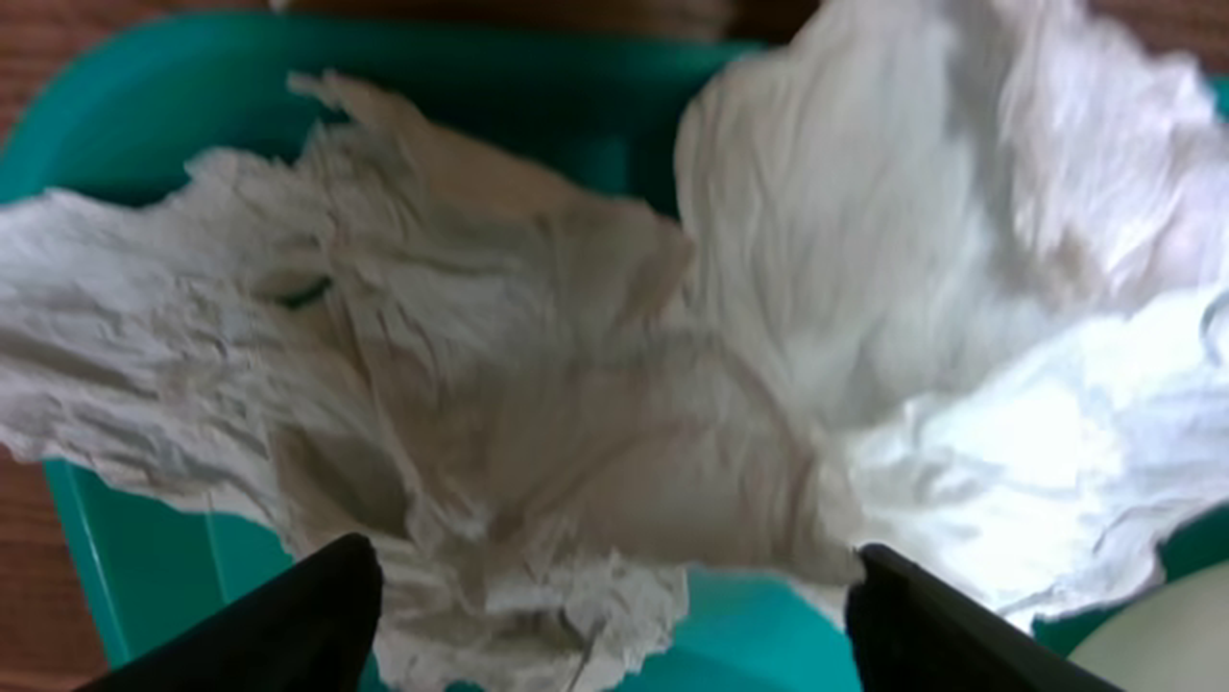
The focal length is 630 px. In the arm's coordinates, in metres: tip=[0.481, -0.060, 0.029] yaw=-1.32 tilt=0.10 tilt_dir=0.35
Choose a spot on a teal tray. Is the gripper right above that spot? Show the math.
Teal tray: at (177, 93)
Spot straight below the gripper: (609, 568)
Error right in the image ≈ -0.060 m
Error up in the image ≈ 0.067 m
Image right, in the arm's axes = (cos(yaw), sin(yaw)) = (cos(-1.32), sin(-1.32)) = (0.248, -0.969)
Image up, in the arm's axes = (-sin(yaw), cos(yaw)) = (0.969, 0.248)
Move = error right × image right + error up × image up = -0.060 × (0.248, -0.969) + 0.067 × (0.969, 0.248) = (0.050, 0.075) m
Goal = tip + move = (0.481, -0.060) + (0.050, 0.075) = (0.531, 0.015) m
Length of the move = √(0.050² + 0.075²) = 0.090 m
Lined up (within 0.02 m)? 0.090 ≥ 0.02, so no
